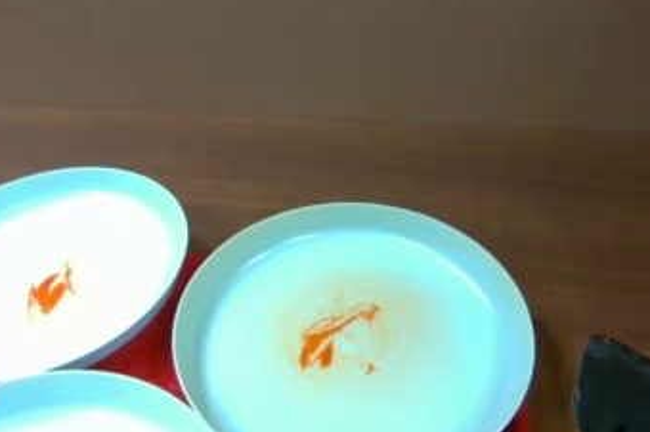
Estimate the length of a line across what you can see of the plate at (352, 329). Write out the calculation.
Actual span ≈ 18.2 cm
Edge pixels: (173, 341), (534, 341)
Span in the image = 534 − 173 = 361 px
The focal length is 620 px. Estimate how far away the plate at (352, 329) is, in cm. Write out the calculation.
Distance from the camera = focal length × actual span ÷ span in the image = 620 × 18.2 ÷ 361 = 31.3 cm
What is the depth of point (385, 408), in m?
0.296
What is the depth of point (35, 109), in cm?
69.4
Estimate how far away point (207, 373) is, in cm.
31.6
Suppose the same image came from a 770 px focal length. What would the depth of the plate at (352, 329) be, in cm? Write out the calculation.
Distance from the camera = focal length × actual span ÷ span in the image = 770 × 18.2 ÷ 361 = 38.8 cm
